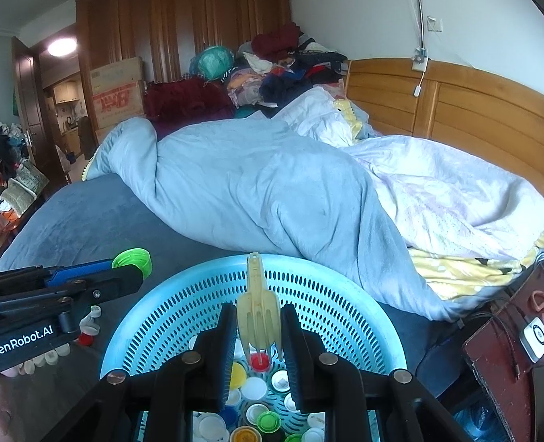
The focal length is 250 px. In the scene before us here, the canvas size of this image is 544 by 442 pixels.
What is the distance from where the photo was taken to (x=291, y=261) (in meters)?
0.366

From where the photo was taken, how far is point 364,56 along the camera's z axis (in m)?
1.200

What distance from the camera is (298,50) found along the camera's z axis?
1.487m

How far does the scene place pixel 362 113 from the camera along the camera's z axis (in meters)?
1.177

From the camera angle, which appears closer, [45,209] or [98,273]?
[98,273]

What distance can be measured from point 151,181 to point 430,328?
86.2cm

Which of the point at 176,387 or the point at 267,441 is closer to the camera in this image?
the point at 176,387

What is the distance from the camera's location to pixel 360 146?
2.765 ft

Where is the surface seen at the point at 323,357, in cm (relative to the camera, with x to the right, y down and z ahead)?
(1.9, 4.6, 7.5)

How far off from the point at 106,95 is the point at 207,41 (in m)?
0.962

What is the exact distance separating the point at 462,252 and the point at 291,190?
399 mm

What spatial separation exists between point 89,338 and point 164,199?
0.462 meters

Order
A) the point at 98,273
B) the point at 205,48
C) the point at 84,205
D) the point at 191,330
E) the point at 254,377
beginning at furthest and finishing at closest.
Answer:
the point at 205,48 > the point at 84,205 > the point at 191,330 > the point at 254,377 > the point at 98,273

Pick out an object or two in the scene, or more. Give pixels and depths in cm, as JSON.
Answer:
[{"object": "cream plastic fork", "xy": [257, 315], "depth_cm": 11.2}]

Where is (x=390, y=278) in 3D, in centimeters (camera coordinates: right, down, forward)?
(20.4, 9.3, 38.1)

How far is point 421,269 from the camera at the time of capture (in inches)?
16.36

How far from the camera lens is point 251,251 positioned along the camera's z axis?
566mm

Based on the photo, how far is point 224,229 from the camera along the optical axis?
60.5 centimetres
